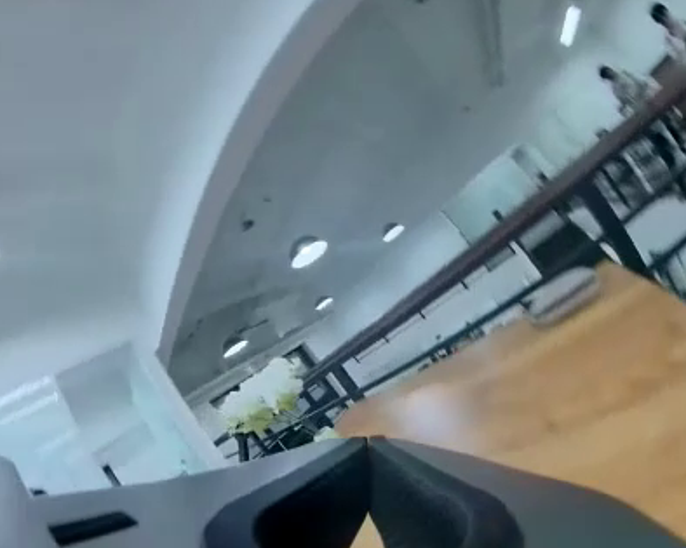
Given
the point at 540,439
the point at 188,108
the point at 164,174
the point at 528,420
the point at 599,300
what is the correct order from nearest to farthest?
1. the point at 540,439
2. the point at 528,420
3. the point at 599,300
4. the point at 188,108
5. the point at 164,174

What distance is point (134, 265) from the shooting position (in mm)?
2353

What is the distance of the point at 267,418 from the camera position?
411 millimetres

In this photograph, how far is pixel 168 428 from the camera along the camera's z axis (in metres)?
2.424

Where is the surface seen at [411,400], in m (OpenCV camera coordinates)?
(0.185, 0.342, 0.644)

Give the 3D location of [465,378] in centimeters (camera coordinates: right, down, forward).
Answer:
(28.5, 23.8, 54.0)

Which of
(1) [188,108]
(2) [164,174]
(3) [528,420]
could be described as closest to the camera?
(3) [528,420]

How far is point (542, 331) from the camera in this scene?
1.510ft

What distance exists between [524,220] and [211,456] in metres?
3.068

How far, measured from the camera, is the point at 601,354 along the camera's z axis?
26.7 centimetres

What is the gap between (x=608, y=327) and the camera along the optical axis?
0.298 m

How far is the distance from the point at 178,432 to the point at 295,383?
2.819m

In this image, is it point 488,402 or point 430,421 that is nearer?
point 488,402

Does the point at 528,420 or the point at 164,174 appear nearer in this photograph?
the point at 528,420

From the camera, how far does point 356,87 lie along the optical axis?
3.136 meters

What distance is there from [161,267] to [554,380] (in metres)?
2.489

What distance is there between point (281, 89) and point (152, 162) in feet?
4.053

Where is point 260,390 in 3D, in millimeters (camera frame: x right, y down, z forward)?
(-145, 196, 417)

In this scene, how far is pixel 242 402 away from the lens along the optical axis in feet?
1.293

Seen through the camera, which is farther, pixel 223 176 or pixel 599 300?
pixel 223 176

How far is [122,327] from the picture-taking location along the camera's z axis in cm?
239.8

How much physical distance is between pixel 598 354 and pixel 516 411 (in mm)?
153

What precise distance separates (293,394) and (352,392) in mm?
929
